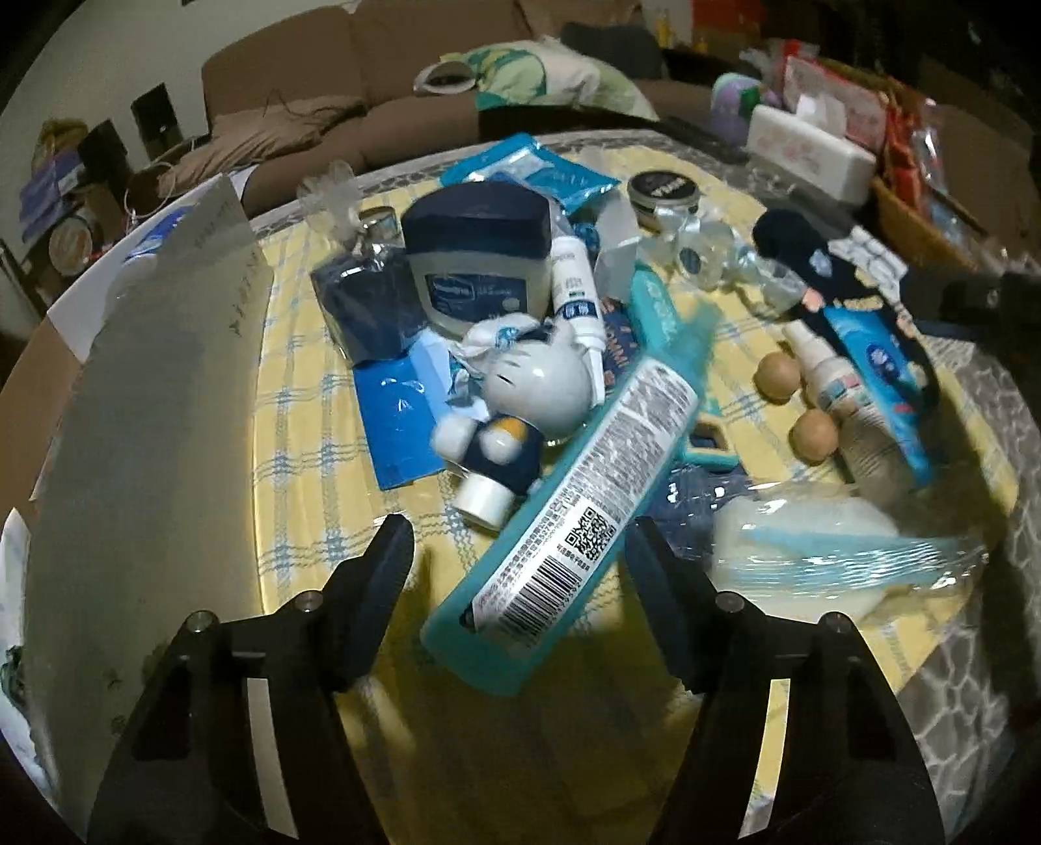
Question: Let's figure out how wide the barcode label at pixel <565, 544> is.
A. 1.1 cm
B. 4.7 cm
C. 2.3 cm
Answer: C. 2.3 cm

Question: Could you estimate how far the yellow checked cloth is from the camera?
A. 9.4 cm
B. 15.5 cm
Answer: A. 9.4 cm

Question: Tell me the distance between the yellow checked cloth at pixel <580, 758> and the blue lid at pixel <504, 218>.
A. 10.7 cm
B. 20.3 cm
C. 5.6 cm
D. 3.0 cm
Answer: B. 20.3 cm

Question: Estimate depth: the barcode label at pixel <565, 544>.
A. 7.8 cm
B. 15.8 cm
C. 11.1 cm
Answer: C. 11.1 cm

